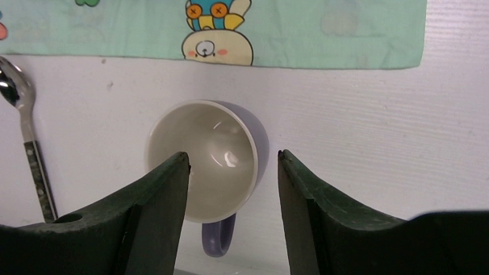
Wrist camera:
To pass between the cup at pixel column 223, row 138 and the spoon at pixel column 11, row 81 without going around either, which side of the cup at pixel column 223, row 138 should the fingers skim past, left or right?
left
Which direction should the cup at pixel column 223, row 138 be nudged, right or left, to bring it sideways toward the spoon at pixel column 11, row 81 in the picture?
left
